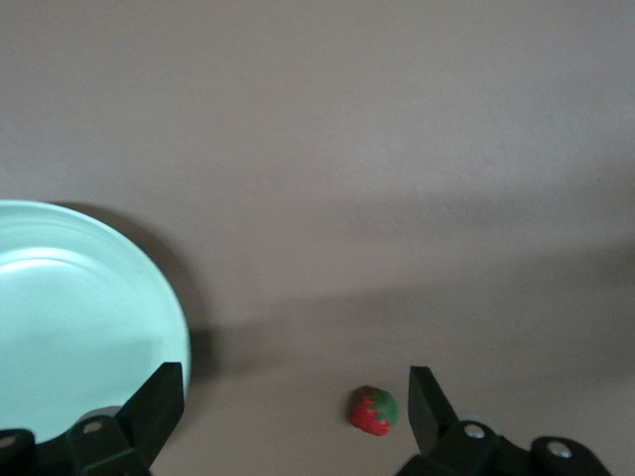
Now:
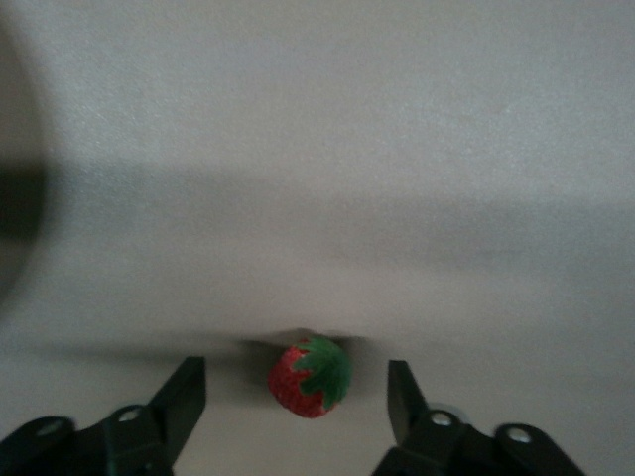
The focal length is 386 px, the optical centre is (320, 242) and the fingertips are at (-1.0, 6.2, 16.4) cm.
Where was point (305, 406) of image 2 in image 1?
[383, 429]
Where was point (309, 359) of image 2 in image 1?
[376, 403]
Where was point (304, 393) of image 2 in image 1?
[378, 422]
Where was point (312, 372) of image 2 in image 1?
[380, 410]
